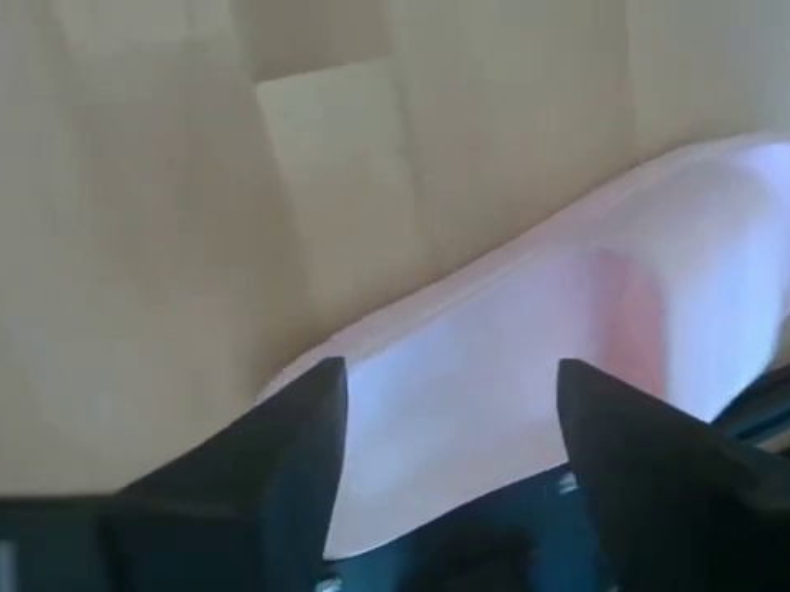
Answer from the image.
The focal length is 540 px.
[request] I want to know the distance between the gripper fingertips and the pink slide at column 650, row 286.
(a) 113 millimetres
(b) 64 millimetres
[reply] a
